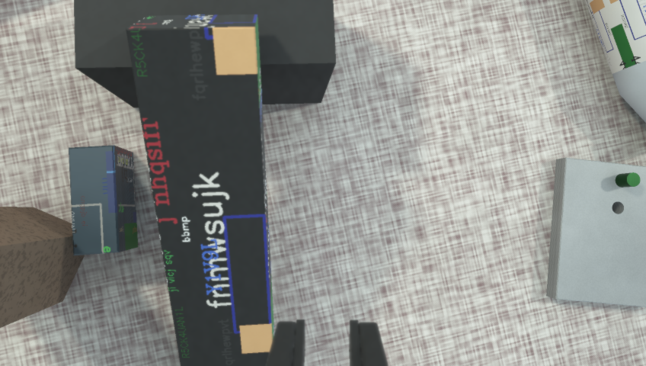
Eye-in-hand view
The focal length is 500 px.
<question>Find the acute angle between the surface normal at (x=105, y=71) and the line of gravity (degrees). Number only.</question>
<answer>89</answer>
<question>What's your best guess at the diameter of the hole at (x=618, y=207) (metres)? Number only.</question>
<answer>0.007</answer>
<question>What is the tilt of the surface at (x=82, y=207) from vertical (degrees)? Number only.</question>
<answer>90</answer>
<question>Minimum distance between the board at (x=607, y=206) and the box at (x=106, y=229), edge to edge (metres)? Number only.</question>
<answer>0.240</answer>
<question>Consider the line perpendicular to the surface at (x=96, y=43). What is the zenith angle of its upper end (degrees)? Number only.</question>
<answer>0</answer>
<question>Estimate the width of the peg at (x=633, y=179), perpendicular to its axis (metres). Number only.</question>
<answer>0.008</answer>
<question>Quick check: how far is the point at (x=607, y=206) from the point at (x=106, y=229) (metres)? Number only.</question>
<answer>0.279</answer>
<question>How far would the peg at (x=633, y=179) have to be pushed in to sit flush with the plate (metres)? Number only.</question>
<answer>0.010</answer>
